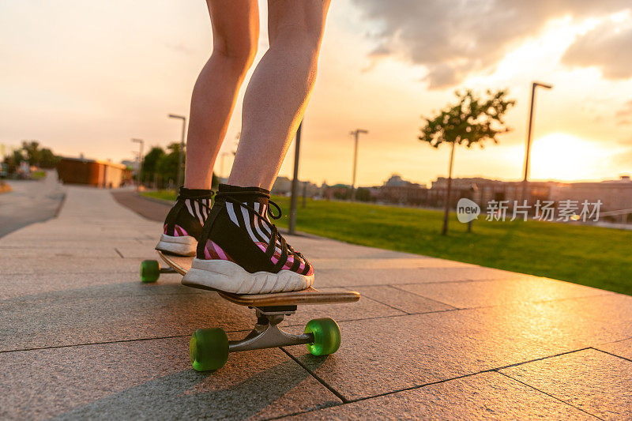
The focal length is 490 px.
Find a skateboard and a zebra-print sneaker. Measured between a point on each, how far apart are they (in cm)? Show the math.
Skateboard: at (265, 313), depth ≈ 99.3 cm
Zebra-print sneaker: at (246, 247), depth ≈ 98.4 cm
Difference in the image plane ≈ 14.1 cm
Depth difference = 99.3 - 98.4 = 0.9 cm
Distance = sqrt(difference in the image plane^2 + depth difference^2) = sqrt(14.1^2 + 0.9^2) = 14.1 cm
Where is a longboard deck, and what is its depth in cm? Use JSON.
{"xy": [265, 298], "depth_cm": 93.8}
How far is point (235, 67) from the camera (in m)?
1.45
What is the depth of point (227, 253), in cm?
98.1
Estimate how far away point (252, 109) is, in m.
1.05
